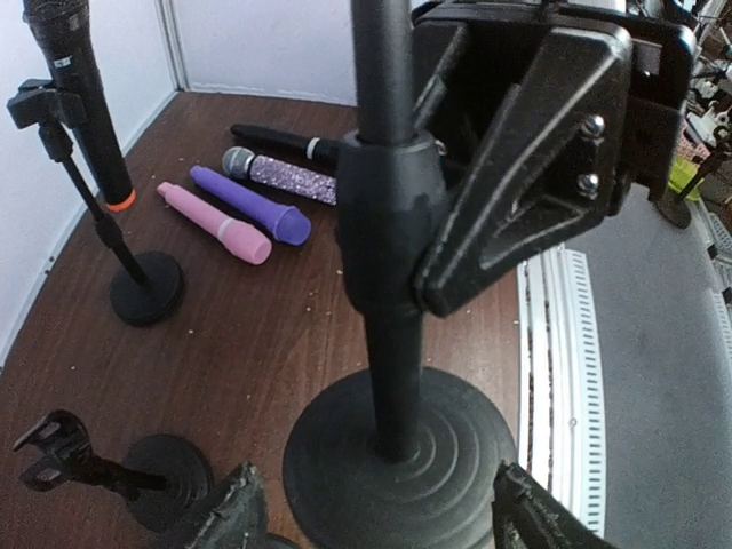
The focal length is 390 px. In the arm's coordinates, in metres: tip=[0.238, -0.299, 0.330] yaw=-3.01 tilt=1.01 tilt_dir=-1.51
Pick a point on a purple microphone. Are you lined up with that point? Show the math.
Purple microphone: pixel (286, 223)
Going straight down, the gripper lands at: (365, 494)
Gap right in the picture ≈ -0.094 m
Gap up in the picture ≈ 0.327 m
Picture right, in the arm's axes = (cos(yaw), sin(yaw)) = (cos(-3.01), sin(-3.01)) = (-0.991, -0.131)
Picture up, in the arm's axes = (-sin(yaw), cos(yaw)) = (0.131, -0.991)
Move = gap right × picture right + gap up × picture up = -0.094 × (-0.991, -0.131) + 0.327 × (0.131, -0.991) = (0.136, -0.312) m
Goal = tip + move = (0.238, -0.299) + (0.136, -0.312) = (0.374, -0.611) m
Length of the move = √(0.136² + (-0.312)²) = 0.340 m
Lined up (within 0.02 m)? 0.340 ≥ 0.02, so no
